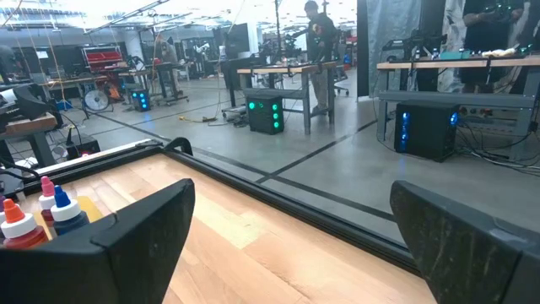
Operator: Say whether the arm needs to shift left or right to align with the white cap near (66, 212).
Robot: Pretty sure it's left.
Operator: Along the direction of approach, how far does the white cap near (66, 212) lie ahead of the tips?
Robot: I'd say 17.8 cm.
